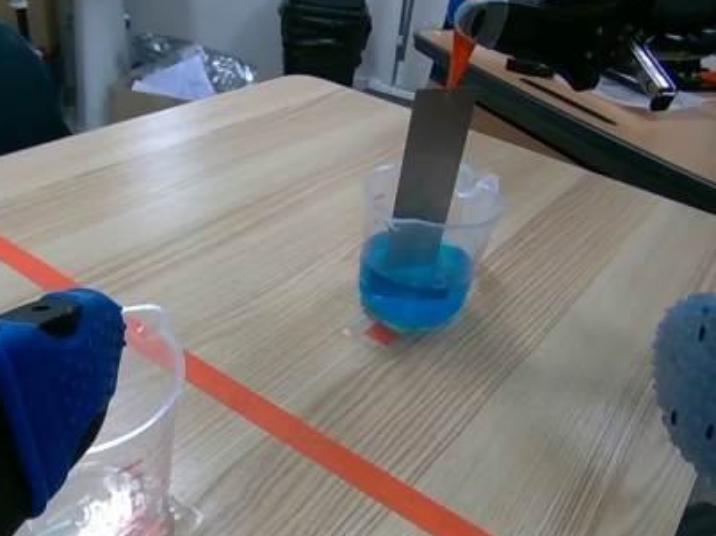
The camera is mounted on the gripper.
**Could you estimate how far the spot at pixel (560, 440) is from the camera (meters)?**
0.414 meters

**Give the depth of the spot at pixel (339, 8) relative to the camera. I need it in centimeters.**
244.0 centimeters

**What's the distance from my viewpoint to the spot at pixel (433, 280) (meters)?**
0.463 meters

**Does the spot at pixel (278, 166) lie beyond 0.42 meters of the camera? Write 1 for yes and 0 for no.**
1

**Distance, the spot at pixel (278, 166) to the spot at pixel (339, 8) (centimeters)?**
191.3 centimeters

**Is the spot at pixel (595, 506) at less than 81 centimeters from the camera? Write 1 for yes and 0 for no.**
1

